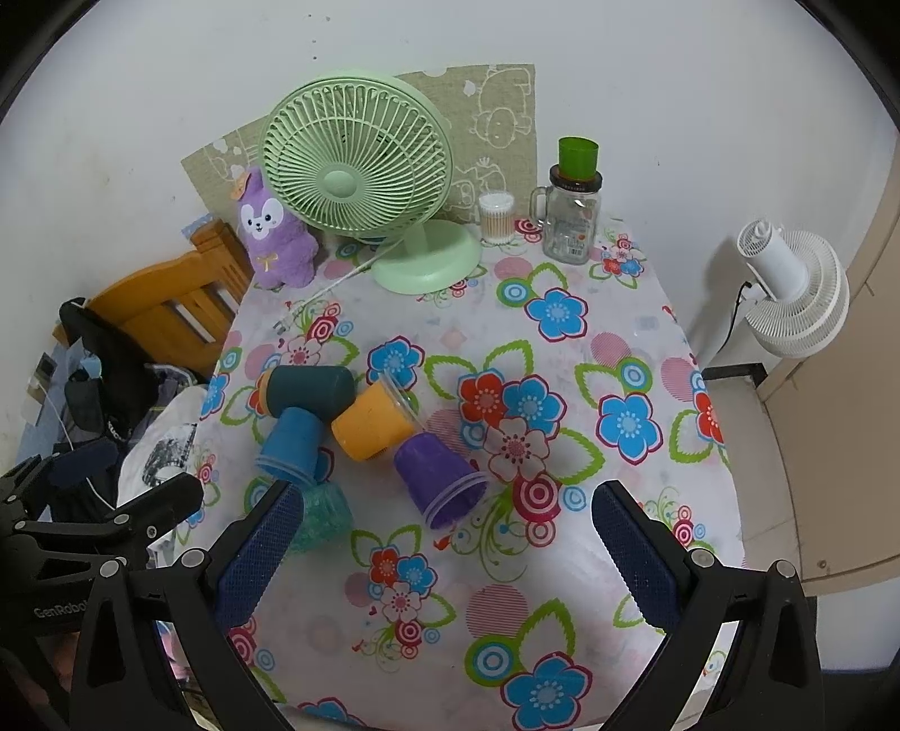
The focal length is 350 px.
If objects in the photo were listed from top to bottom, which of the green desk fan at pixel (x=360, y=180) or the orange cup at pixel (x=374, y=422) would come later?
the orange cup
If you extend the line from the blue cup at pixel (x=293, y=443) through the purple cup at pixel (x=438, y=472) beyond the purple cup at pixel (x=438, y=472), does it keep heading right or left horizontally?
right
To drop the dark teal cup at pixel (x=310, y=389) out of the shot soonest, which way should the camera pan, left or right?
right
Which direction should a lid resting on the green lid at pixel (x=577, y=160) be shifted in the image to cover the blue cup at pixel (x=293, y=443) instead, left or right?
left
Looking from the camera, on which side of the green lid at pixel (x=577, y=160) would you find the orange cup at pixel (x=374, y=422), left or right?
left
